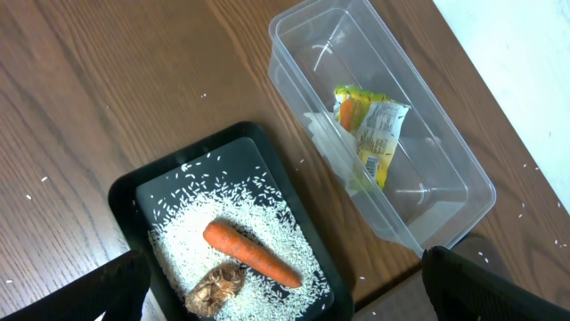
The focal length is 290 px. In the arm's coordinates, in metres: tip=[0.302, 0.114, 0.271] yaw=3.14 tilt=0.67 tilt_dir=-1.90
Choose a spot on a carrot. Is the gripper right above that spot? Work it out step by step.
Carrot: at (249, 252)
Where the gripper would land: (231, 224)
Offset right in the picture ~ 0.021 m
Offset up in the picture ~ -0.032 m
Picture right, in the arm's axes = (cos(yaw), sin(yaw)) = (cos(3.14), sin(3.14)) = (-1.000, 0.002)
Picture up, in the arm's axes = (-sin(yaw), cos(yaw)) = (-0.002, -1.000)
Move = offset right * picture right + offset up * picture up = 0.021 * (-1.000, 0.002) + (-0.032) * (-0.002, -1.000) = (-0.021, 0.032) m
New position = tip + move = (0.302, 0.114) + (-0.021, 0.032) = (0.281, 0.146) m
Distance to move = sqrt((-0.021)**2 + 0.032**2) = 0.038 m
Lined up (within 0.02 m)? 0.038 >= 0.02, so no
